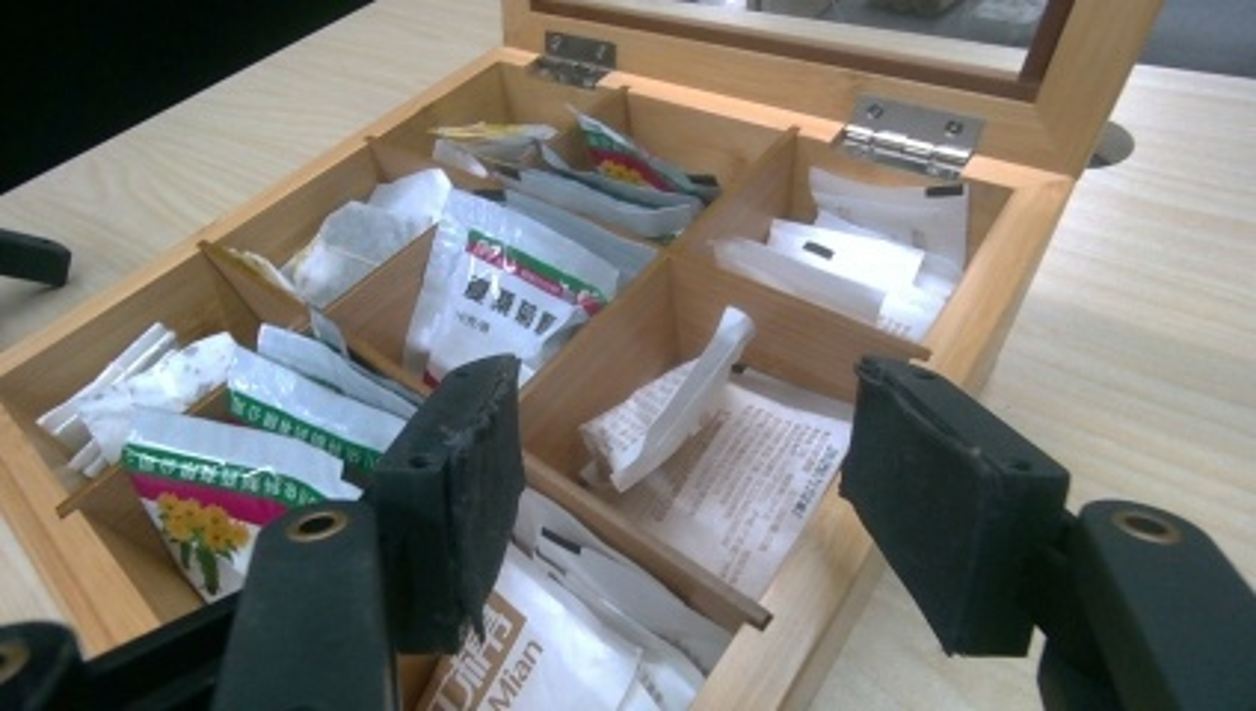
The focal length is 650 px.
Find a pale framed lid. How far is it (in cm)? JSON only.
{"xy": [1026, 69], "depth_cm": 17.2}
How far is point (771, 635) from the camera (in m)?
0.108
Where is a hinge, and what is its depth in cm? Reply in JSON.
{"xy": [907, 137], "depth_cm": 19.4}
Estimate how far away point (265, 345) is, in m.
0.165
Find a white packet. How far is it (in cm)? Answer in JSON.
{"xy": [220, 475], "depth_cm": 14.8}
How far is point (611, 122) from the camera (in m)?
0.239
